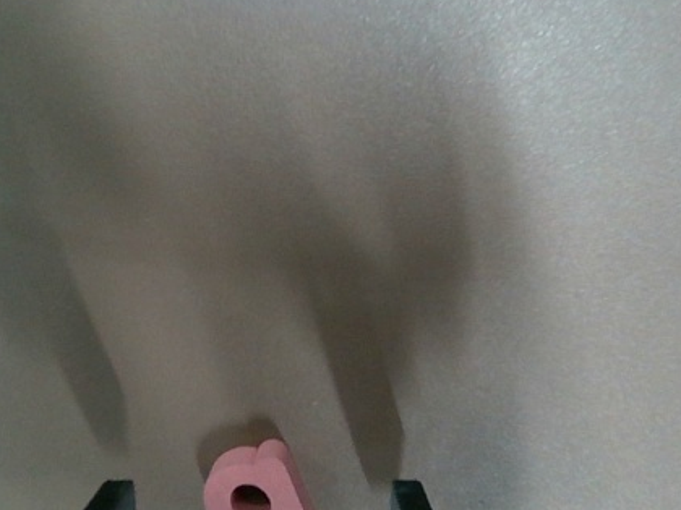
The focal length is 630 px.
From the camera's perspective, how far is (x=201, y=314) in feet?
0.50

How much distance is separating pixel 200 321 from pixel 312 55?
68 mm

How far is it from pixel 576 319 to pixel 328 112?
0.242 feet

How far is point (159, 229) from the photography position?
148mm

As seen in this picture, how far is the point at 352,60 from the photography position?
0.14m

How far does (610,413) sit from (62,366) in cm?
13.7

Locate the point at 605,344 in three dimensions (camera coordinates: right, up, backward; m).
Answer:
(0.061, -0.021, -0.148)

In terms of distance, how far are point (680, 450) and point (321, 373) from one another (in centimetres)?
8.8

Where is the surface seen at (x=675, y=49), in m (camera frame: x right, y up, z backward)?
(0.067, 0.041, -0.131)

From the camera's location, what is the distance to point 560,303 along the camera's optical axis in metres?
0.15

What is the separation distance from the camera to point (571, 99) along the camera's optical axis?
13.5cm

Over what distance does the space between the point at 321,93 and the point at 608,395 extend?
9.7 centimetres

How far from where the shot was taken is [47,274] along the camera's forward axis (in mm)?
152

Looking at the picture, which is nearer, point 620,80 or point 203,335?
point 620,80

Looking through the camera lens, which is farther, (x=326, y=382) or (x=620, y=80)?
(x=326, y=382)

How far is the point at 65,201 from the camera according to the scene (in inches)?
5.80

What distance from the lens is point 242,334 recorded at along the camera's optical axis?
0.503ft

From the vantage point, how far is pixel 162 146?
143mm

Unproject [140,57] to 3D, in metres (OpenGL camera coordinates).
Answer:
(-0.045, 0.044, -0.138)

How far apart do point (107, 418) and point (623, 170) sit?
0.14m

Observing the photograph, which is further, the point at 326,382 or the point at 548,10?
the point at 326,382
